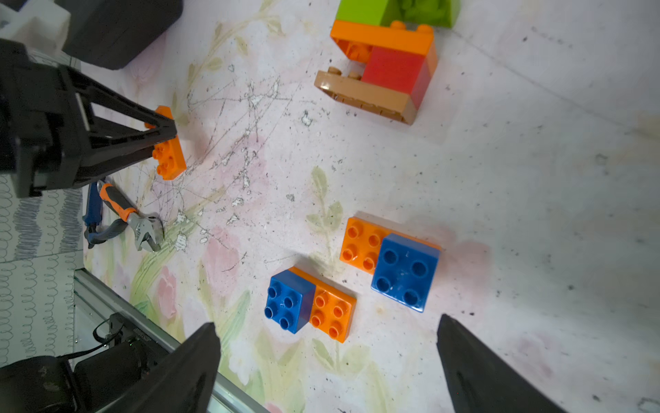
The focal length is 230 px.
the blue square at x=406, y=264 distance (gripper tips) (inches) = 2.5
forward distance from fingertips along the approach axis to the orange oblong brick at x=333, y=308 (inches) = 2.4
